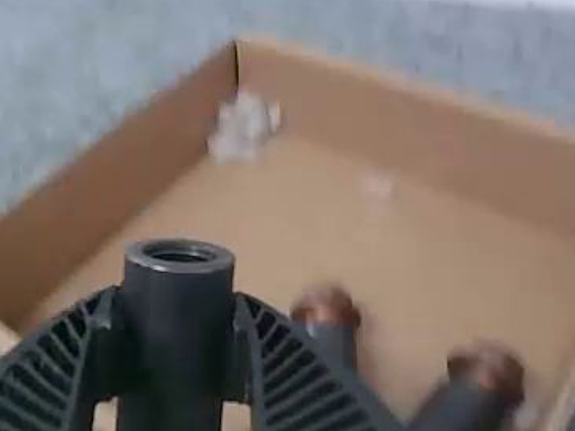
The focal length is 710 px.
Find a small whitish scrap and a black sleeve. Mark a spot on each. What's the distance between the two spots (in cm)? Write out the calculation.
Small whitish scrap: pixel (244, 122), depth ≈ 28.4 cm
Black sleeve: pixel (174, 356), depth ≈ 11.0 cm
Gap across the image ≈ 5.0 cm
Depth gap = 28.4 - 11.0 = 17.4 cm
Straight-line distance = sqrt(gap across the image^2 + depth gap^2) = sqrt(5.0^2 + 17.4^2) = 18.1 cm
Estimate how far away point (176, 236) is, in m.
0.256
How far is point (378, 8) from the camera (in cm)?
37.2
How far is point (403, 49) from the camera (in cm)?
34.0
